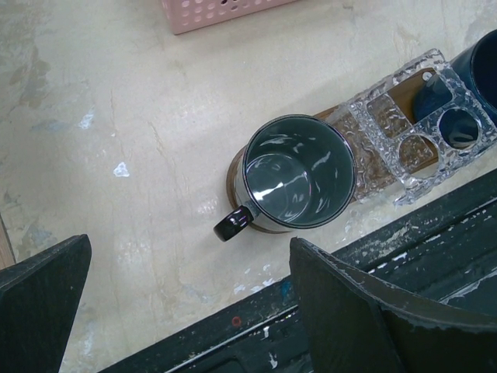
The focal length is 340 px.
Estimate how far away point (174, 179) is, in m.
0.368
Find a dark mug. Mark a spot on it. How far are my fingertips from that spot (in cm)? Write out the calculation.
Where the fingertips would meet: pixel (188, 243), depth ≈ 14.8 cm
Dark mug: pixel (291, 179), depth ≈ 33.5 cm
Forward = object depth - fingertip depth = 33.5 - 14.8 = 18.7 cm
Right of the fingertips ≈ 9.3 cm
Down from the fingertips ≈ -3.3 cm
Distance = sqrt(forward^2 + right^2 + down^2) = sqrt(18.7^2 + 9.3^2 + (-3.3)^2) = 21.1 cm
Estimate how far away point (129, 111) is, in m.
0.378
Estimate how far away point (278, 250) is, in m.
0.361
